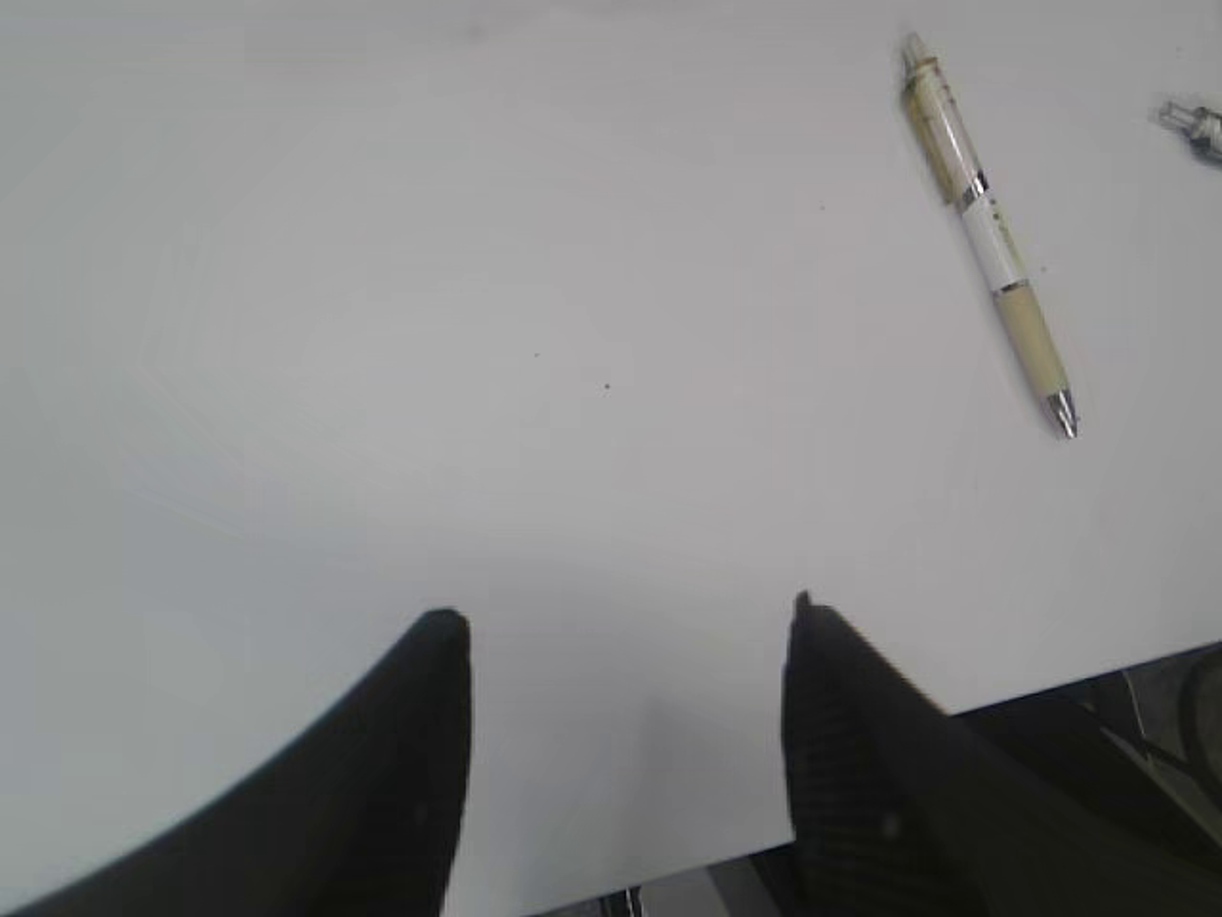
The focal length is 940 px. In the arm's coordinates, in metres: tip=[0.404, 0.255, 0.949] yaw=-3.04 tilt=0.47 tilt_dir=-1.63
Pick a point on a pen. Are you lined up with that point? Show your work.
Pen: at (927, 94)
Going straight down, the gripper lands at: (575, 581)
Gap right in the image ≈ 0.117 m
Gap up in the image ≈ 0.166 m
Image right, in the arm's axes = (cos(yaw), sin(yaw)) = (cos(-3.04), sin(-3.04)) = (-0.995, -0.101)
Image up, in the arm's axes = (-sin(yaw), cos(yaw)) = (0.101, -0.995)
Move = gap right × image right + gap up × image up = 0.117 × (-0.995, -0.101) + 0.166 × (0.101, -0.995) = (-0.100, -0.177) m
Goal = tip + move = (0.404, 0.255) + (-0.100, -0.177) = (0.304, 0.078) m
Distance to move = √((-0.100)² + (-0.177)²) = 0.203 m
Lined up (within 0.02 m)? 0.203 ≥ 0.02, so no
